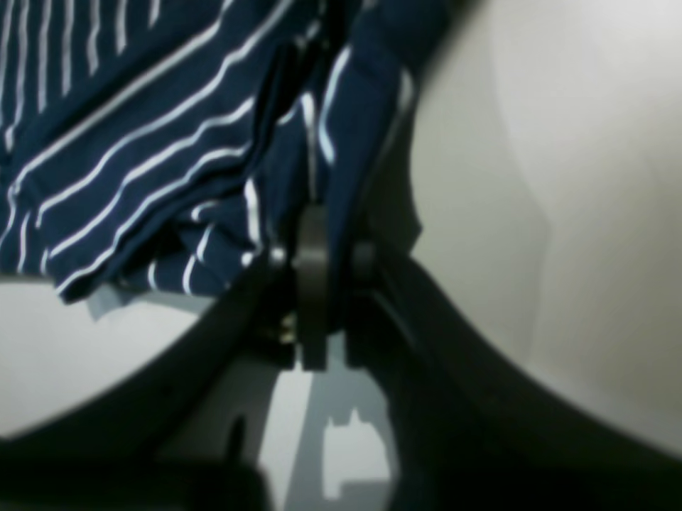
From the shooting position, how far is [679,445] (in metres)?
0.12

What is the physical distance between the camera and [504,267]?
141 mm

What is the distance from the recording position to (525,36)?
0.445ft

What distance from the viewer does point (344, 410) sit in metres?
0.16

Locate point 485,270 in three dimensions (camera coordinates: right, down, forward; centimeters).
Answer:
(5.2, 0.6, 14.2)

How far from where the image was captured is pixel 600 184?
0.428 ft

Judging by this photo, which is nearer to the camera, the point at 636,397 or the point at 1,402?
the point at 636,397

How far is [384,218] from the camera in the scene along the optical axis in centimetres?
15.2

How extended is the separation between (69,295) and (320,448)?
0.13 m

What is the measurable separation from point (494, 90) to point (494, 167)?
0.03m

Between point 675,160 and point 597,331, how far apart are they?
0.06 metres

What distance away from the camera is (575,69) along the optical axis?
0.431ft

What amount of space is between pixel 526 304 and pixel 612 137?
0.06 m

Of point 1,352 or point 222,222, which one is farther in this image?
point 1,352

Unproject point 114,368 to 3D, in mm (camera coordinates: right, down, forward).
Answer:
(-117, 59, 197)

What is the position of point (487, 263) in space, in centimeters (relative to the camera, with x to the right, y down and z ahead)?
(5.3, 0.3, 14.2)

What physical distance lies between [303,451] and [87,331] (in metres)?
0.14

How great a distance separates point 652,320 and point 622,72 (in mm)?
80

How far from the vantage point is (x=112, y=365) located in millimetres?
198

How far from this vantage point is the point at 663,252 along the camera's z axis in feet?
0.41
